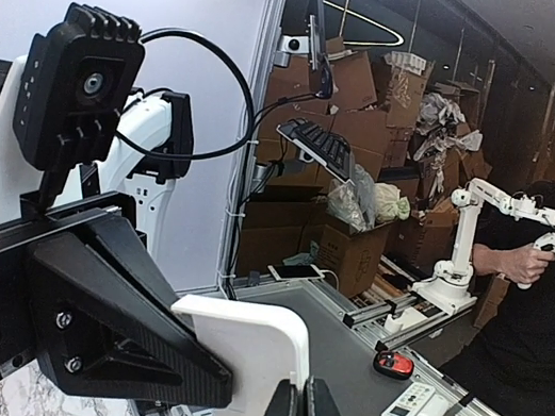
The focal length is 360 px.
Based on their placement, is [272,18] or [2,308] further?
[272,18]

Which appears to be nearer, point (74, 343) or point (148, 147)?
point (74, 343)

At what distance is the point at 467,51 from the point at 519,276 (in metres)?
3.380

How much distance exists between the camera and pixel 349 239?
206.4 centimetres

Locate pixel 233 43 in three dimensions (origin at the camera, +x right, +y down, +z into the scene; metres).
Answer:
(-0.088, -0.322, 0.652)

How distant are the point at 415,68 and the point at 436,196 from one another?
4.030 ft

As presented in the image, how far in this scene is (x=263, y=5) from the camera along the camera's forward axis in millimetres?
650

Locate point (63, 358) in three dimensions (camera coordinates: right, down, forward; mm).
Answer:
(-77, 53, 106)

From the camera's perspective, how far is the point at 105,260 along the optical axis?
121 mm

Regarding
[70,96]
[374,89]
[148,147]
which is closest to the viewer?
[70,96]

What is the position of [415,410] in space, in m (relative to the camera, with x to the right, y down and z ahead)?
(0.232, 0.346, 0.515)

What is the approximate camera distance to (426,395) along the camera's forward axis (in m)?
0.550

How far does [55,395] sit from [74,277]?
523 mm

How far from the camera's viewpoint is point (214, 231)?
787mm

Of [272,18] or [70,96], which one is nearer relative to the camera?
[70,96]

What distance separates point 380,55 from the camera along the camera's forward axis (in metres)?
2.689

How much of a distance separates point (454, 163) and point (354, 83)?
151.3 centimetres

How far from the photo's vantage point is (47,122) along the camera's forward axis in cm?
9.3

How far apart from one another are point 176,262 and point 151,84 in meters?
0.375

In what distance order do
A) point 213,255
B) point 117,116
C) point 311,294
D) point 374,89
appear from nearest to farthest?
point 117,116, point 213,255, point 311,294, point 374,89

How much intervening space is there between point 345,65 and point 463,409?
89.87 inches

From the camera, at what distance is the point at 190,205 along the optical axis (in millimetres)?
732

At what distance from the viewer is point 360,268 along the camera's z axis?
2.255m
